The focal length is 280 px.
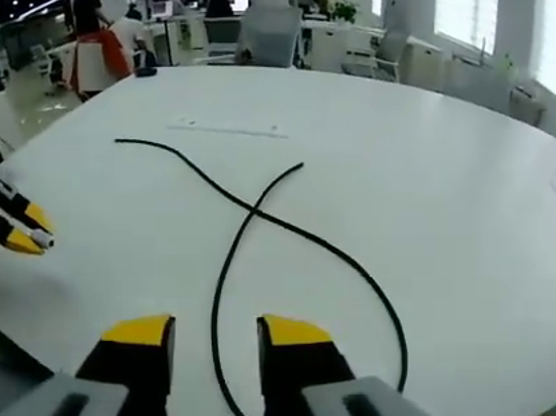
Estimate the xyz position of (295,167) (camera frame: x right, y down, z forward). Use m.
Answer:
(0.033, -0.073, 0.517)

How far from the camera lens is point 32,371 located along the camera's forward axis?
0.19 metres

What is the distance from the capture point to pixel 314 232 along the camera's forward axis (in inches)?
15.95

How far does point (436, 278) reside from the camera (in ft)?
1.14

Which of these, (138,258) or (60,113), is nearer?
(138,258)

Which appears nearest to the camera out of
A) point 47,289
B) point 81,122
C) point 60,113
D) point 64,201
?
point 47,289

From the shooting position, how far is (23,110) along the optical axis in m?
2.97

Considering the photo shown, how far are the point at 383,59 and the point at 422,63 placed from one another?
0.55 metres

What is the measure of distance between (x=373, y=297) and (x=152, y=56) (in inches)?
125.30

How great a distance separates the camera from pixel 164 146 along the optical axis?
0.56m

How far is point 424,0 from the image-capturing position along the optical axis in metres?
3.02

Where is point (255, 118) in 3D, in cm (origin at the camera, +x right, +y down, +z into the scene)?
(-5.2, -22.4, 68.1)

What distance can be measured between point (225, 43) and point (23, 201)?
2691 millimetres

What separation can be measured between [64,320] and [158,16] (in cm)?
380.1

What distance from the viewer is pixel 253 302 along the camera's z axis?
31.4 centimetres

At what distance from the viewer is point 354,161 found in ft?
1.82

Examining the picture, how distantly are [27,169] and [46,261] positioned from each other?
36.1 cm

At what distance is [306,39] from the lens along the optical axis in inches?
103.45

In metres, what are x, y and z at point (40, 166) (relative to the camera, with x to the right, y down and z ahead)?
(-0.557, -0.095, 0.493)

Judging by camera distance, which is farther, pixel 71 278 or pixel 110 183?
pixel 110 183

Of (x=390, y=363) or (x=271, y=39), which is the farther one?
(x=271, y=39)

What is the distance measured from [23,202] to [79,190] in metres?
0.21

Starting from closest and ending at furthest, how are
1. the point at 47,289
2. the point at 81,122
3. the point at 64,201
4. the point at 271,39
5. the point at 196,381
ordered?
the point at 196,381 < the point at 47,289 < the point at 64,201 < the point at 81,122 < the point at 271,39
